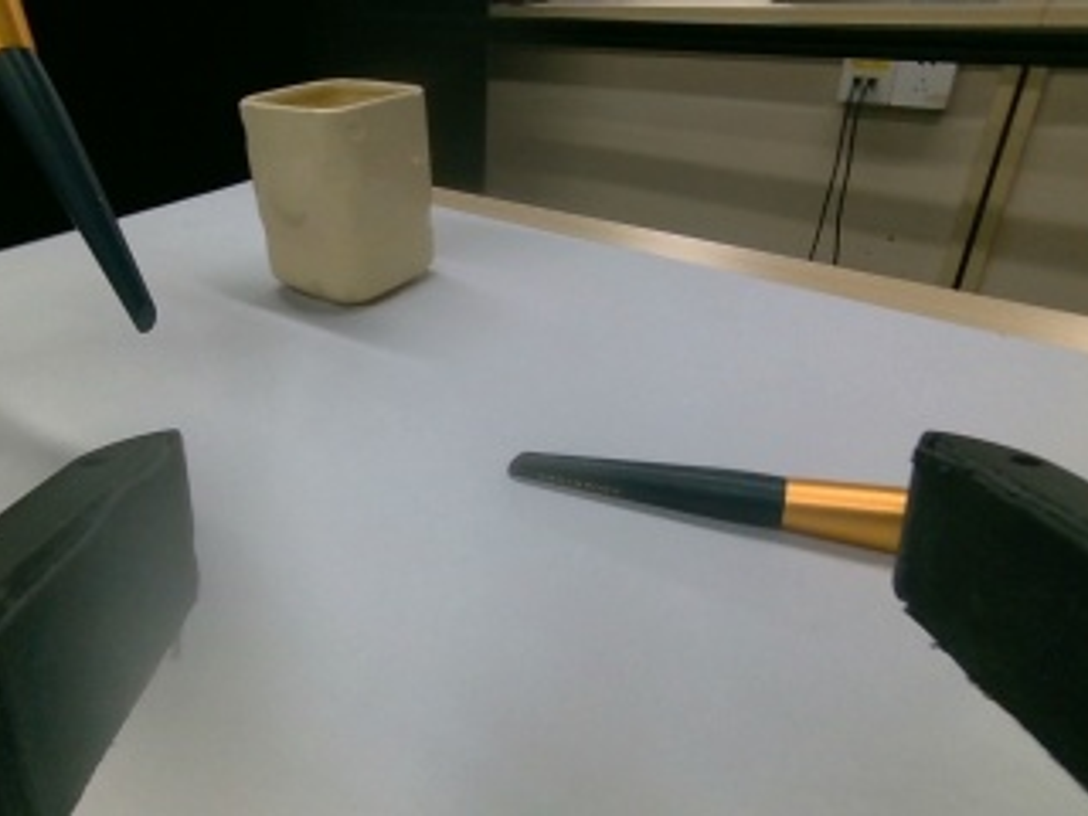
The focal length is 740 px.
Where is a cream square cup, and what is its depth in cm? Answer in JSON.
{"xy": [338, 130], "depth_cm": 36.8}
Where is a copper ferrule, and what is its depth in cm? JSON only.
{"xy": [851, 515], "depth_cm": 23.6}
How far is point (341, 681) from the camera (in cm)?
20.6
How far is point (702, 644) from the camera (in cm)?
21.1
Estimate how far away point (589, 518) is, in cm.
26.0
